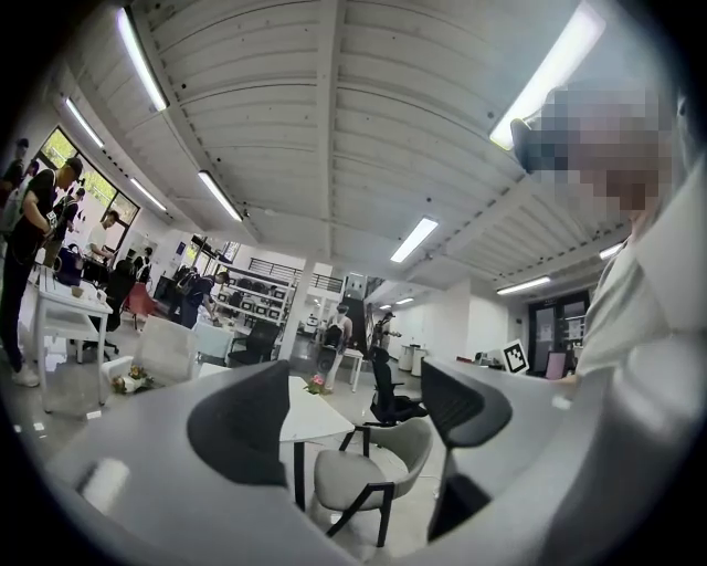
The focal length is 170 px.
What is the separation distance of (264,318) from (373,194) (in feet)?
10.103

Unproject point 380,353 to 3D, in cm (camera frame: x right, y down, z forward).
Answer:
(25.9, 76.5, 164.6)

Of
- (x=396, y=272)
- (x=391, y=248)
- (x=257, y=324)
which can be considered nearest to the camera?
(x=257, y=324)

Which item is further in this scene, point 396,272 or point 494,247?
point 396,272

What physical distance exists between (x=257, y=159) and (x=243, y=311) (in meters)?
2.821

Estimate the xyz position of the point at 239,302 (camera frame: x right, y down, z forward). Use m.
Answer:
(-2.577, 0.485, 3.208)

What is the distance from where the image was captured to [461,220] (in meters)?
2.049

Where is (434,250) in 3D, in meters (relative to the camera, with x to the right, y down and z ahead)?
(1.476, -0.564, 2.911)

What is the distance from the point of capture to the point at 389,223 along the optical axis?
255.8cm

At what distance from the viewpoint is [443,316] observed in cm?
406.7

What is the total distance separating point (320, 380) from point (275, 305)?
2.910 metres

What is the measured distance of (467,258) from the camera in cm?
287.5

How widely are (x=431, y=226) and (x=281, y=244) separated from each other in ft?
11.814

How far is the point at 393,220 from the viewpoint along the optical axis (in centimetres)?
244.7

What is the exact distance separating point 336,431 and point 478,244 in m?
3.107

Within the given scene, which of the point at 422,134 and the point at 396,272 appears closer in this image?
the point at 422,134

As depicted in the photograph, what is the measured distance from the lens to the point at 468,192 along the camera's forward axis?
1.595m

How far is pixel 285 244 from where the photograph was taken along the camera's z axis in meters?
4.027

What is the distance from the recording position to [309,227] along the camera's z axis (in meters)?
3.146

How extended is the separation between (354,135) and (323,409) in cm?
219.7

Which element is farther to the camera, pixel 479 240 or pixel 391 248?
pixel 391 248

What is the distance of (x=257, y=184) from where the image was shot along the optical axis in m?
2.149

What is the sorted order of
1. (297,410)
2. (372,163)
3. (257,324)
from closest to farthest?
(297,410) → (372,163) → (257,324)
